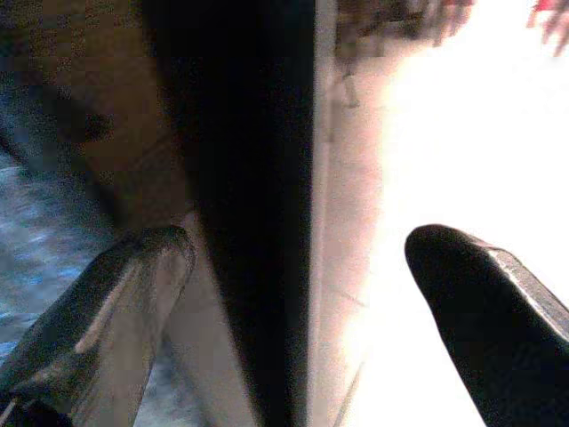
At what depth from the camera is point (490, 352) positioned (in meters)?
0.07

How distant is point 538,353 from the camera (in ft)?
0.20

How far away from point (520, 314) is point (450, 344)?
22 mm

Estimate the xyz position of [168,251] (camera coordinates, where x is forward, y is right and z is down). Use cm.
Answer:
(8.6, -2.8, 0.9)

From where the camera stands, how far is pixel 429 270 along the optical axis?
0.10 m

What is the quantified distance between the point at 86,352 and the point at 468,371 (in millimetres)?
75

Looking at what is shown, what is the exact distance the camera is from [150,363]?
75 mm

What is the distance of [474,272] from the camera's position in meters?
0.08

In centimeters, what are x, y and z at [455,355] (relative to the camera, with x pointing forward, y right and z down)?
(8.2, 3.9, 3.2)

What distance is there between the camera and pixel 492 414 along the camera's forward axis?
0.234 ft

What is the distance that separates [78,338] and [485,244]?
83 mm

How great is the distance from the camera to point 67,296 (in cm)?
6.7

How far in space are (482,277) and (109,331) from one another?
73mm

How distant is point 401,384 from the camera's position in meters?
0.83

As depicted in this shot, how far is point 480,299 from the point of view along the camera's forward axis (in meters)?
0.07

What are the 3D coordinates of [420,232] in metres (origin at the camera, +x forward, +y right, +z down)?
(0.103, 0.039, 0.006)

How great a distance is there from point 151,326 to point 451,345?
0.07 meters

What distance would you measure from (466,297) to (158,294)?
6.7 cm
